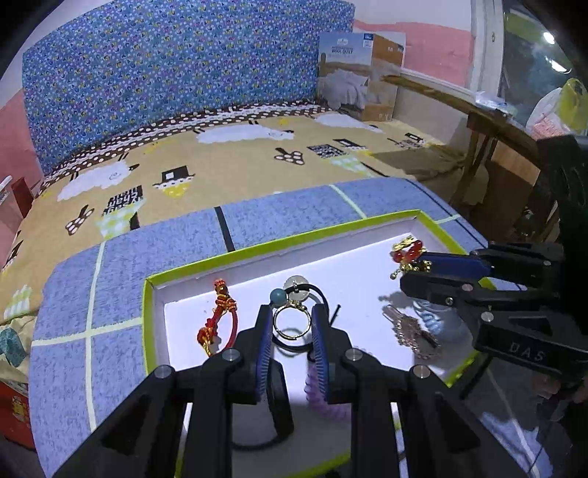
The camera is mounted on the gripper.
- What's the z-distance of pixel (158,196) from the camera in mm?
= 401
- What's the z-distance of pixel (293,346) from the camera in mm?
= 146
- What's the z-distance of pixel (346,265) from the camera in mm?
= 204
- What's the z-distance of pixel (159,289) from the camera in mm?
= 152
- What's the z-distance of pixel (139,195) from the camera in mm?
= 403
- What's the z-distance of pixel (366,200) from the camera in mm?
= 283
